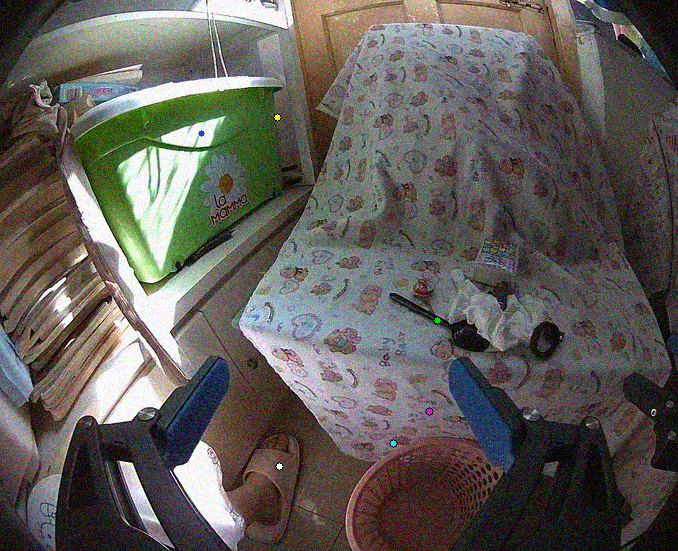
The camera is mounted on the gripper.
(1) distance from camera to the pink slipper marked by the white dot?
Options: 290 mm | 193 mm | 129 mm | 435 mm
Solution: 435 mm
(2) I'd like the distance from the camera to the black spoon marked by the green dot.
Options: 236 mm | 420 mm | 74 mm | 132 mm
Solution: 236 mm
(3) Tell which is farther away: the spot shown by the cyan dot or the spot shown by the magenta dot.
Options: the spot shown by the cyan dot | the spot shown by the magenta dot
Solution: the spot shown by the cyan dot
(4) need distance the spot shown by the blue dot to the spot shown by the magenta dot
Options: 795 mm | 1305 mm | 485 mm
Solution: 485 mm
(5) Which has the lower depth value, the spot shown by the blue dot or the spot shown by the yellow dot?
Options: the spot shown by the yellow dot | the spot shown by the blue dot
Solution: the spot shown by the blue dot
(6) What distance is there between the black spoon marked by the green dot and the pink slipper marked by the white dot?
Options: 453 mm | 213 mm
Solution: 453 mm
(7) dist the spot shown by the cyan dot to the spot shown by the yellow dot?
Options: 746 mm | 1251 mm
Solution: 746 mm
